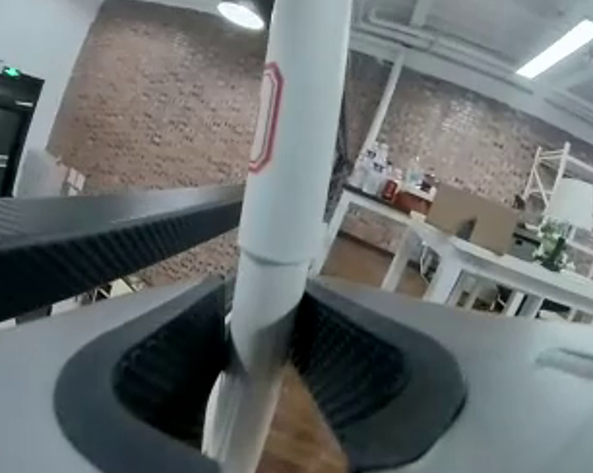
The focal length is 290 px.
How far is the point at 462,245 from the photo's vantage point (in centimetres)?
82.5

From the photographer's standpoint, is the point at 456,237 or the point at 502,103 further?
the point at 502,103

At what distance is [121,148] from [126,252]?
5.220m

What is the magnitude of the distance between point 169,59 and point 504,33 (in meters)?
4.829

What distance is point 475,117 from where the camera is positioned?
3.363m

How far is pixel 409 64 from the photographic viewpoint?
3286 mm

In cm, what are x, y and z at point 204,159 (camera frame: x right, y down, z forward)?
(-134.3, -107.8, 404.8)

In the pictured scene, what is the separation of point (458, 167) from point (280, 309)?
4081 mm

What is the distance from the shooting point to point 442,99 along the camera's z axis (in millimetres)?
3377

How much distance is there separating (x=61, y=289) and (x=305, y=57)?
0.381 feet

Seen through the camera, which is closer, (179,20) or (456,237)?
(456,237)

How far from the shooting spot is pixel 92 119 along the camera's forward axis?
425.6cm

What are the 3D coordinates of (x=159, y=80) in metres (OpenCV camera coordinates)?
(-2.205, -2.427, 3.907)

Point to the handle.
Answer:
(287,134)

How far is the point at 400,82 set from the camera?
3.400 meters

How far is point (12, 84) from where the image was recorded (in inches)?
126.07

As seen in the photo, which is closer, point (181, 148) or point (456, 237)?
point (456, 237)

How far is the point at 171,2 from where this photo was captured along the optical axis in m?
3.526
